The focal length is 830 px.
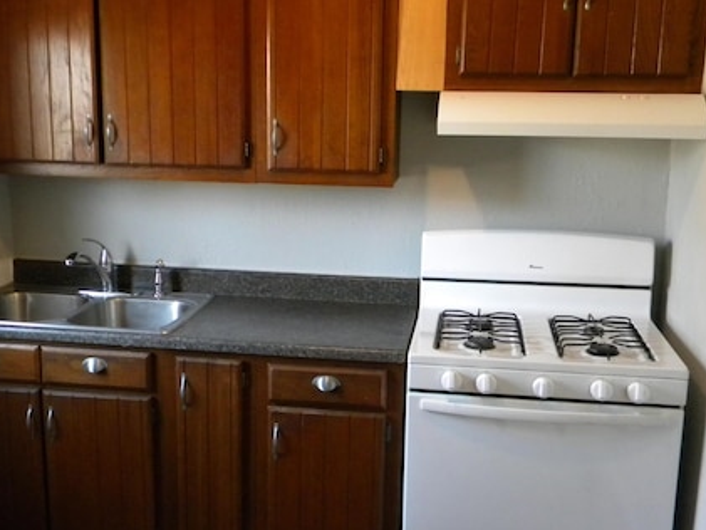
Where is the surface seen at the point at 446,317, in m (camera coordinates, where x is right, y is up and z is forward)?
(0.31, -0.17, 2.75)

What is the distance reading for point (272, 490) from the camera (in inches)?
103

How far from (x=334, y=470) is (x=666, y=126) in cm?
141

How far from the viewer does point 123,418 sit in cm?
263

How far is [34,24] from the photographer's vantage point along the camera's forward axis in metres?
2.77

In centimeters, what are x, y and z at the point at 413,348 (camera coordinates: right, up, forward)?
(18, -24, 243)

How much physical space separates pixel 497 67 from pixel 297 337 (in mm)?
1033

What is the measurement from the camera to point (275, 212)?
309cm

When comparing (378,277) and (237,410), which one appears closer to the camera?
(237,410)

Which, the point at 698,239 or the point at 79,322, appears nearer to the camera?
the point at 698,239

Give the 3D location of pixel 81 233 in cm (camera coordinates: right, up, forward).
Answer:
(-106, 12, 321)

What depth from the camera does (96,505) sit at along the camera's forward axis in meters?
2.70

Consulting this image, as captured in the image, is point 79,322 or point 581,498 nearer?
point 581,498

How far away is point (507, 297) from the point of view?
2.87 meters

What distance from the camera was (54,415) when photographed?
8.71 feet

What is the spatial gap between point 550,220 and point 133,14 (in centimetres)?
158

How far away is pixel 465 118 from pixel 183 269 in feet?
4.12

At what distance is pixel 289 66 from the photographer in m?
2.66

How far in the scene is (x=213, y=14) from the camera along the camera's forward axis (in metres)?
2.67

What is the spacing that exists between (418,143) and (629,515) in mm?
1407

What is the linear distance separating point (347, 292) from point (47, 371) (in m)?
1.09
